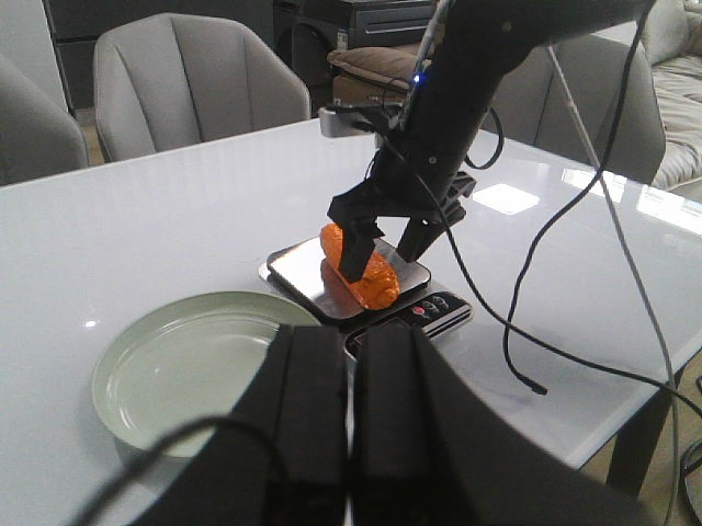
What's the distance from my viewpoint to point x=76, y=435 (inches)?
16.8 inches.
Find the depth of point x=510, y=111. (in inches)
48.3 inches.
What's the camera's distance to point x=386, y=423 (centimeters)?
8.4 centimeters.
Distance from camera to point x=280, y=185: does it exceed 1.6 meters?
No.
